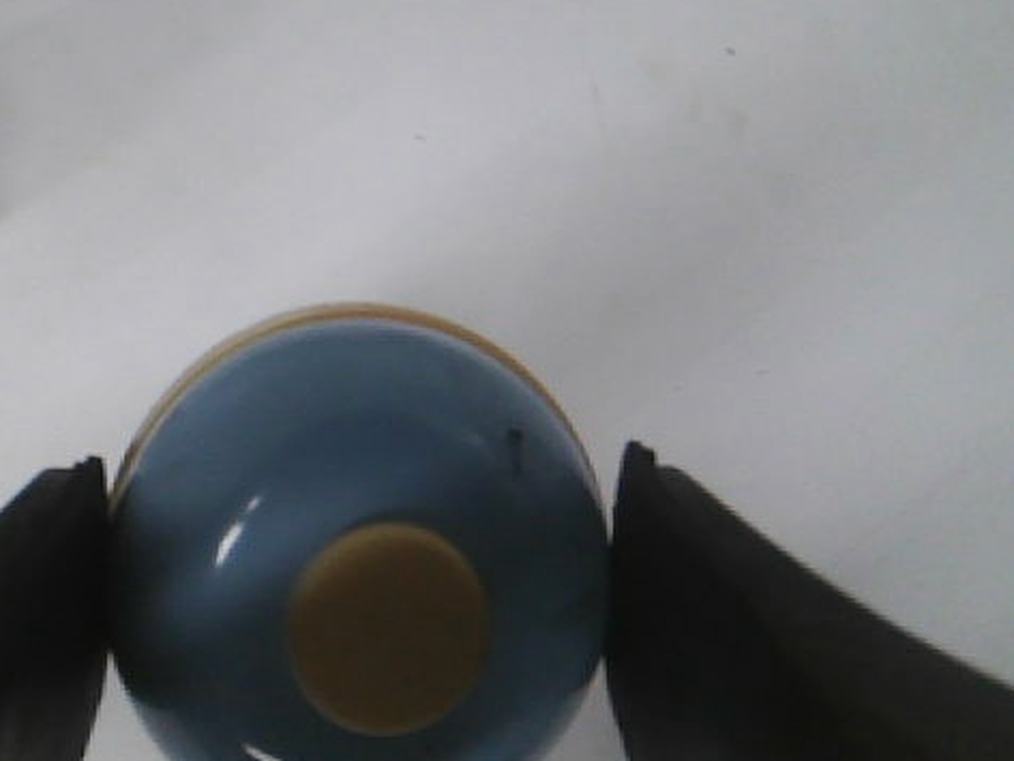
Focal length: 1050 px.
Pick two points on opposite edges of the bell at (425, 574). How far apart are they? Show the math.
Real span ~ 5.3 cm
Edge pixels: (112, 574), (605, 574)
Span in the image = 605 - 112 = 493 px
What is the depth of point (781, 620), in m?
0.08
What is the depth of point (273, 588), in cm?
10.1
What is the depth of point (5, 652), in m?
0.09
